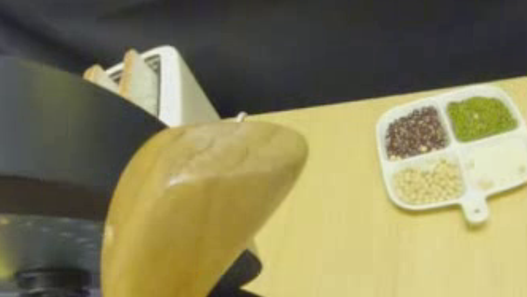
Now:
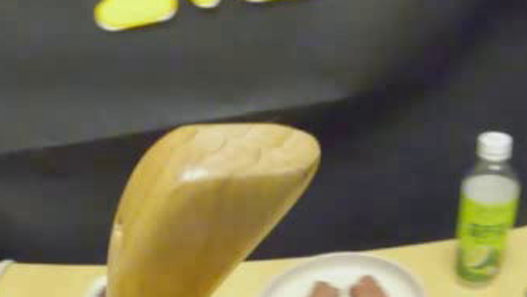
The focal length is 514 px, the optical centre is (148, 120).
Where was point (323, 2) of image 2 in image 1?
out of view
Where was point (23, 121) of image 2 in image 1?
out of view
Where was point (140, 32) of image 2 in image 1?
out of view
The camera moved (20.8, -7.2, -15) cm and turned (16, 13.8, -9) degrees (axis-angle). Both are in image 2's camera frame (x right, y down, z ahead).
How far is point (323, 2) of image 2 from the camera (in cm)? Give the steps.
In image 1: out of view, so can't triangulate
Estimated depth ≈ 71.2 cm
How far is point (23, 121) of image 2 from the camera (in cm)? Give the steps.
In image 1: out of view, so can't triangulate
Estimated depth ≈ 86.1 cm
